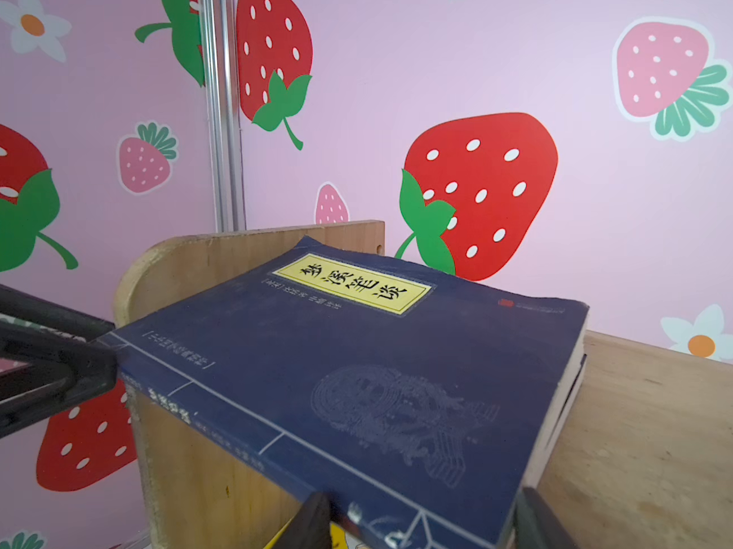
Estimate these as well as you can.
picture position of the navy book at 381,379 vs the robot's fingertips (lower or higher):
Higher
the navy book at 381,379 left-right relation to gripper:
Left
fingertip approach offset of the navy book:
1.8 inches
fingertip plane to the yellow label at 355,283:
4.9 inches
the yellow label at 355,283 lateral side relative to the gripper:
Left
